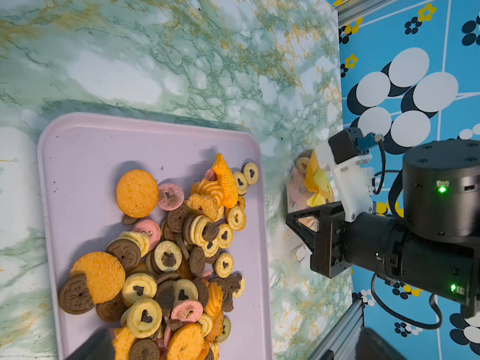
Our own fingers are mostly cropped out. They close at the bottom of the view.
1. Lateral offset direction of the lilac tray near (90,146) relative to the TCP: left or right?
left
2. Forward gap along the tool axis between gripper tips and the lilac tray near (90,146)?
approx. 15.8 centimetres
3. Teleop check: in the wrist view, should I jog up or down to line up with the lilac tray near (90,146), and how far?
2.8 centimetres up
